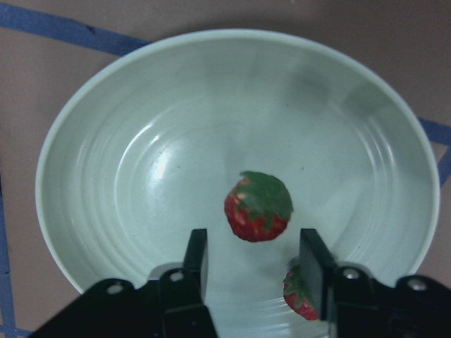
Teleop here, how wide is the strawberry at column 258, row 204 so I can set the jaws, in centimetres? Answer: 3.4cm
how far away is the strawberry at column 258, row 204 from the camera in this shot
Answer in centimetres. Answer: 16.6cm
